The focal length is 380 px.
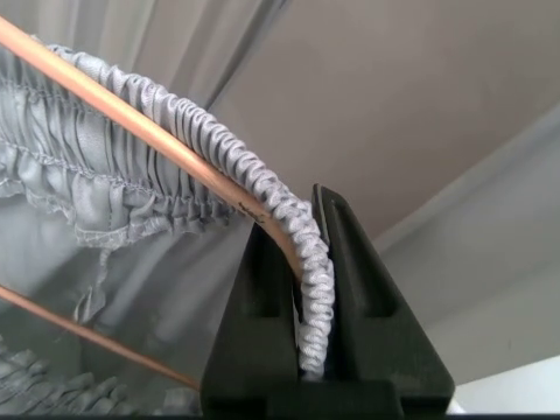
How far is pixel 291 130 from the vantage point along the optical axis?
125.0 centimetres

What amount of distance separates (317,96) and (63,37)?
84.0cm

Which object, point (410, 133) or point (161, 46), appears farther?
point (161, 46)

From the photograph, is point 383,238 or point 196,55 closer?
point 383,238

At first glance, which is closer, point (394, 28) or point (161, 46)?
point (394, 28)

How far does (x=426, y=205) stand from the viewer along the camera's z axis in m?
1.014

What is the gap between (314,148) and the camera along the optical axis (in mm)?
1198

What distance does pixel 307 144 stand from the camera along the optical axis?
3.981ft

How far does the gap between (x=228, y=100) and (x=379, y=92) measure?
0.604 m

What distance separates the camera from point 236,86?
4.512ft

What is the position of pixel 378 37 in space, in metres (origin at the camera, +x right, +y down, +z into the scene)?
(0.264, -0.464, 1.023)

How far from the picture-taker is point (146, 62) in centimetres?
143.4

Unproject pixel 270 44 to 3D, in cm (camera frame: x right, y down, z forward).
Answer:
(-3.5, -55.2, 126.1)

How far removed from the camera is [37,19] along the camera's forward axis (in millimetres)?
1133

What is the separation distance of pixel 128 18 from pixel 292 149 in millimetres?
702

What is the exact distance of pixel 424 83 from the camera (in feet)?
3.159

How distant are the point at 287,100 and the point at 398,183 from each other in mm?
464

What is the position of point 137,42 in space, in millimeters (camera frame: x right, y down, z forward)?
(-511, -597, 1325)

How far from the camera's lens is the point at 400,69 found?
995 millimetres

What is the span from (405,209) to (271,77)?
0.631 meters

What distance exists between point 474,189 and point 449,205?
7.2cm
